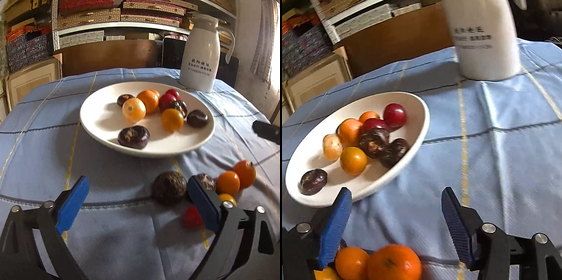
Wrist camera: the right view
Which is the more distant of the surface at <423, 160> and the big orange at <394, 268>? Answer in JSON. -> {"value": "surface at <423, 160>"}
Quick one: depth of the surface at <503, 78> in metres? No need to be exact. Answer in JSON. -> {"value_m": 0.34}
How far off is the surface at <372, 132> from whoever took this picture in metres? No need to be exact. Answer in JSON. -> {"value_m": 0.25}
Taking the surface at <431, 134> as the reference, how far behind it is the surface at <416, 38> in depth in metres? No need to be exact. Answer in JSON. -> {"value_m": 0.75}
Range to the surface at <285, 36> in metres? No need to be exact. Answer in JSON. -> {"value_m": 1.07}
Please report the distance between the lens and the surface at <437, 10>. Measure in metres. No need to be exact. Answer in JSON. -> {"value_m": 0.92}
